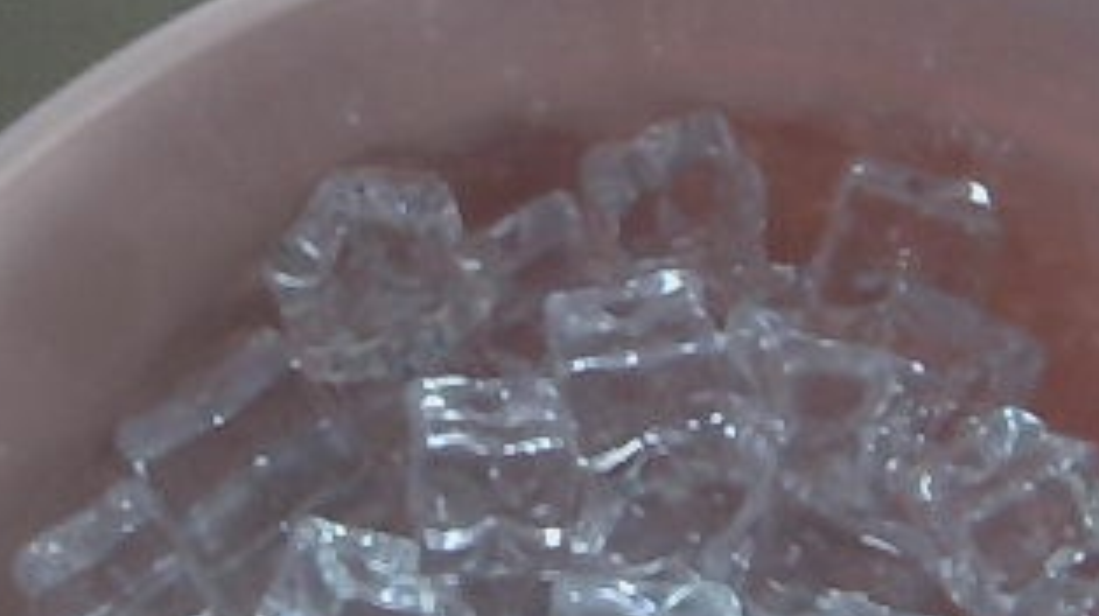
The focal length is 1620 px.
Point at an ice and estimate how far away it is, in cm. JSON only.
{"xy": [376, 281], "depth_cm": 19.2}
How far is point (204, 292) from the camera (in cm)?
18.8
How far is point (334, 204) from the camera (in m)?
0.188
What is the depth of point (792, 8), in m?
0.159
